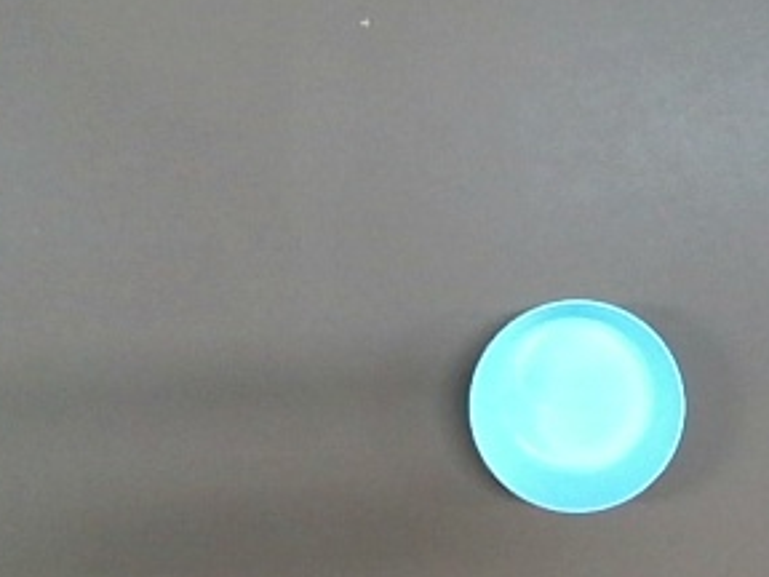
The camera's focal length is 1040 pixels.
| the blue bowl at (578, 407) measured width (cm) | 12.5 |
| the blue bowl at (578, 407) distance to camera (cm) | 61.2 |
